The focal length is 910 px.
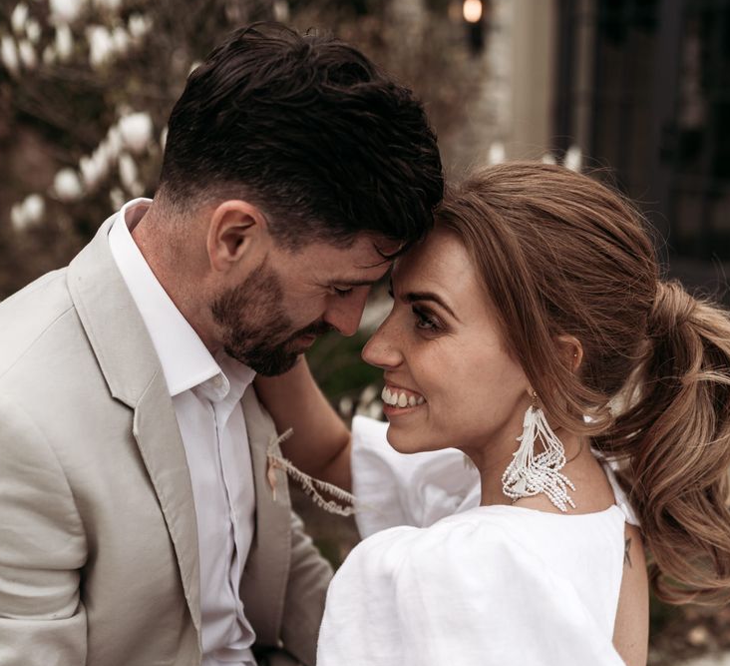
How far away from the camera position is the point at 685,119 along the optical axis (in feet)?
24.6

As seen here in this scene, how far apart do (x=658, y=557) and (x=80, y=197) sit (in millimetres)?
2554

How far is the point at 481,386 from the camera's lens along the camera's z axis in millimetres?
1730

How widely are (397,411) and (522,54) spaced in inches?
247

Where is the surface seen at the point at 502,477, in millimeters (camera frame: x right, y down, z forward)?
(274, 289, 1805)

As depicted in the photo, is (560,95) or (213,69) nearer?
(213,69)

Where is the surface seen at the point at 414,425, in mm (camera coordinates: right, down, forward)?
(99, 186, 1815)

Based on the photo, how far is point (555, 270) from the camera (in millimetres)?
1684

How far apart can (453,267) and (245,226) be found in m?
0.40

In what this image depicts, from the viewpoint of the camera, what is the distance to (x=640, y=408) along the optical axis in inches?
78.3

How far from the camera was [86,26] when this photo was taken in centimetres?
365

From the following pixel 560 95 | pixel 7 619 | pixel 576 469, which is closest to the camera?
pixel 7 619

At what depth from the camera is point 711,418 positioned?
1.92 metres

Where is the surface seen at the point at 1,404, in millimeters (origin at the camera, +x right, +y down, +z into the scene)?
(-595, 118, 1482)

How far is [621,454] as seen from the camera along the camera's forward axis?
1982 mm

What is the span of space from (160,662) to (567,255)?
110 cm

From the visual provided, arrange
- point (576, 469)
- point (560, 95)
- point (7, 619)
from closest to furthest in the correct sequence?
point (7, 619) → point (576, 469) → point (560, 95)

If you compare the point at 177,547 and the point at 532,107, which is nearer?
the point at 177,547

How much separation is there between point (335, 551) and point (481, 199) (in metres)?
2.13

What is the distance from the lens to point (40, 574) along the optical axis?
1528 mm

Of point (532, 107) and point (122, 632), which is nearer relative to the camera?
point (122, 632)

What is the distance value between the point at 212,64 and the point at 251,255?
36 centimetres

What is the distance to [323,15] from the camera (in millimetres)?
5371
